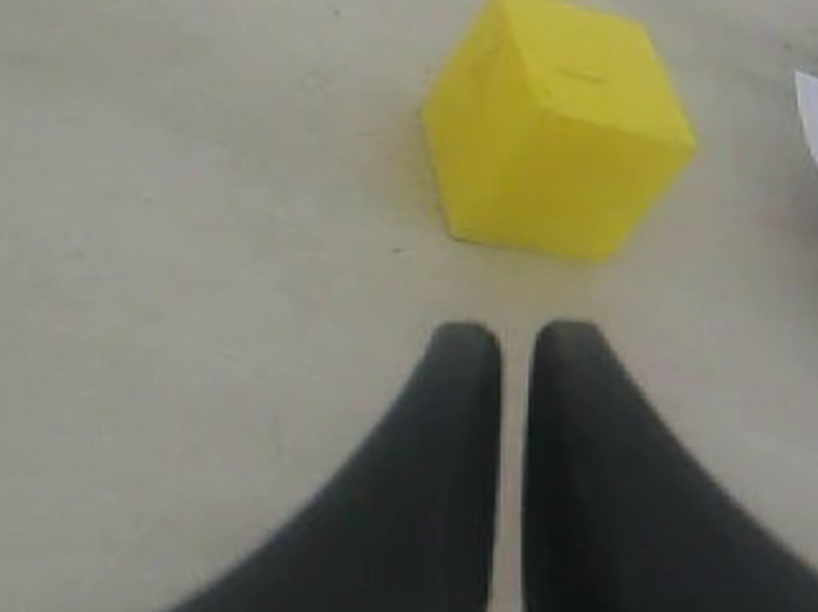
How far does the yellow cube at pixel (555, 125) sit to either side of the jaws? [meters]
0.014 m right
Measured only along the gripper's pointing direction, how far away from the fingertips is the yellow cube at pixel (555, 125)?
Options: 0.124 m | 0.064 m | 0.239 m
0.239 m
